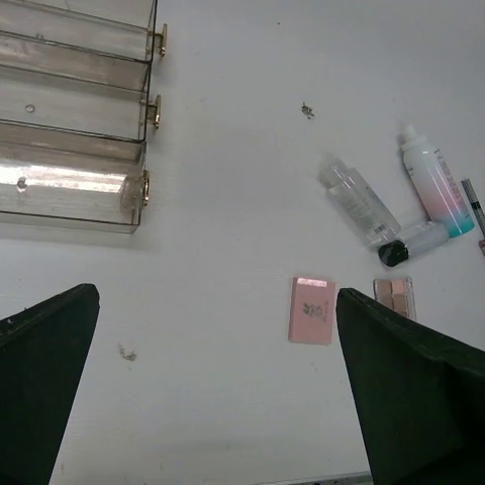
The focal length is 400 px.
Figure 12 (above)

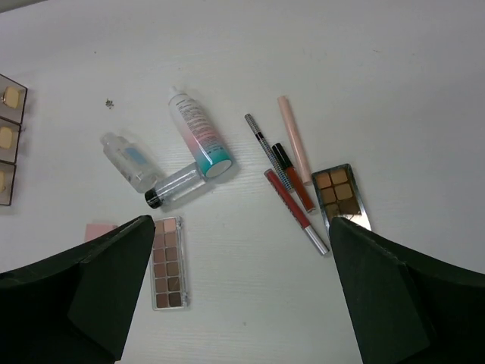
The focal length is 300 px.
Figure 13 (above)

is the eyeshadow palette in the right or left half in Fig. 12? Right
